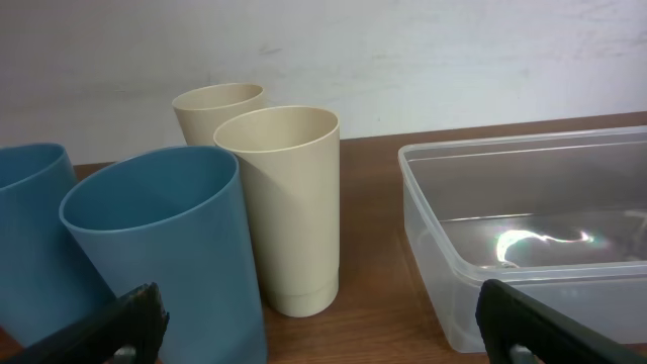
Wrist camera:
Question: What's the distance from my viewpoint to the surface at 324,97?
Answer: 24.0 in

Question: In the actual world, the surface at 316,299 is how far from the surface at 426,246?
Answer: 4.1 in

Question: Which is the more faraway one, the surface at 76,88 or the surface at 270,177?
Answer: the surface at 76,88

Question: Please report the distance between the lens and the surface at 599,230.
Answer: 14.0 in

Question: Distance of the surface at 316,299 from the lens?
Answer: 11.3 in

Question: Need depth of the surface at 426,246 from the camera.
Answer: 10.7 in

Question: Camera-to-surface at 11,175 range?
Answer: 10.0 in

